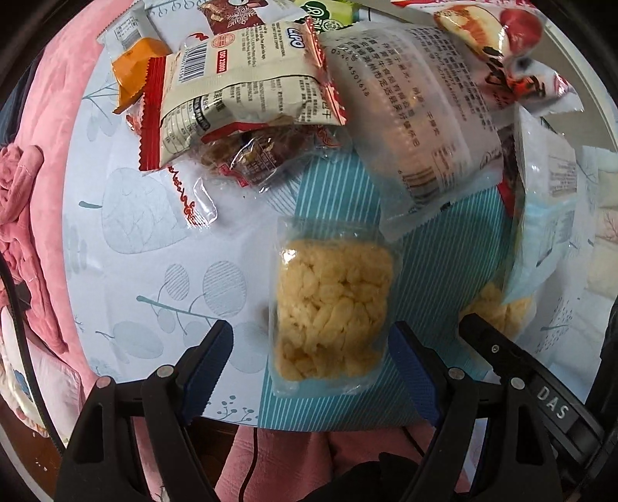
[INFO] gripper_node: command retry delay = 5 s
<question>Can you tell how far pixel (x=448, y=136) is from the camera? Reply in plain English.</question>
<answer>Pixel (x=448, y=136) appears at a camera distance of 0.082 m.</answer>
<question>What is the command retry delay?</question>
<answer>5 s</answer>
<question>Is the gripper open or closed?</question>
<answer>The gripper is open.</answer>
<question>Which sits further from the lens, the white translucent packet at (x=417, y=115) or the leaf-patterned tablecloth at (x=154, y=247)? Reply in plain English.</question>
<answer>Of the leaf-patterned tablecloth at (x=154, y=247) and the white translucent packet at (x=417, y=115), the camera is farther from the leaf-patterned tablecloth.</answer>
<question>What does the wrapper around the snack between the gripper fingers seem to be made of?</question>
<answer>Clear plastic</answer>
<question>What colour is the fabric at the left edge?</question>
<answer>Pink</answer>
